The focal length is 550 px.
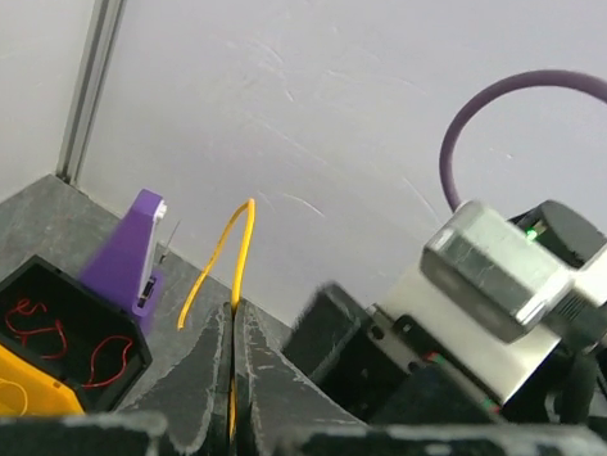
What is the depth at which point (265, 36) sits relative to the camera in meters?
0.693

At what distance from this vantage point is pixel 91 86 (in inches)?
30.71

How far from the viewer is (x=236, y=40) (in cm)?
70.5

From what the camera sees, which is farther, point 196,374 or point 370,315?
point 370,315

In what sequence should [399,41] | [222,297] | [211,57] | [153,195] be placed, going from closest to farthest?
[153,195] → [399,41] → [211,57] → [222,297]

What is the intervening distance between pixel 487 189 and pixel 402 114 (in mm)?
140

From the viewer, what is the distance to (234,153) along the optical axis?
2.566 ft

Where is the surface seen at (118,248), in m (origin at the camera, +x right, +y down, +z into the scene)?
(-0.207, 0.023, 0.600)

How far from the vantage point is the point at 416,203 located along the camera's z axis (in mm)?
743

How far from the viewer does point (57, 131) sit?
0.797 m

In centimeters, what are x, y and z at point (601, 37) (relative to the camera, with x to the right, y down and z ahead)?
(30.1, -19.3, 60.3)

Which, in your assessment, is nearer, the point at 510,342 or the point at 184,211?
the point at 510,342

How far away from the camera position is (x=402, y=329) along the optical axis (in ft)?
0.741

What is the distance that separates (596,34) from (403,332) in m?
0.514

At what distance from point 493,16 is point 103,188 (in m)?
0.612

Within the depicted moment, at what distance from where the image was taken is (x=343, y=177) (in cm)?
75.5

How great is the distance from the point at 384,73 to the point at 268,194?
233 mm

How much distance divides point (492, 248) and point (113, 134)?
744 mm

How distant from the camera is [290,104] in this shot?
0.727 m

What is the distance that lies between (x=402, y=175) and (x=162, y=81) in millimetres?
351

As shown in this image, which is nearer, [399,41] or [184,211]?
[399,41]

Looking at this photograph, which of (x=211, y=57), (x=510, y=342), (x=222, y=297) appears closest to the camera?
(x=510, y=342)

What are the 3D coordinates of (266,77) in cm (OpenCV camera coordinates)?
(-5.0, -19.3, 71.8)
